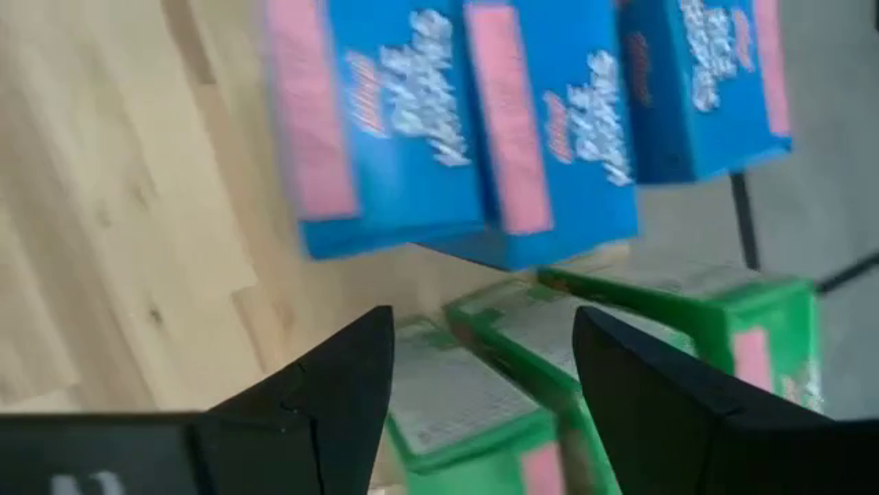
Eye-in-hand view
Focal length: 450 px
<question>how far forward along the tool axis is the blue cereal box @ [367, 57] relative to the finger tips
Measure in meters.</question>
<answer>0.008 m.</answer>
<question>Gripper-to-blue cereal box @ [367, 57] alignment offset, please. Measure in meters.</question>
<answer>Left: 0.027 m and up: 0.061 m.</answer>
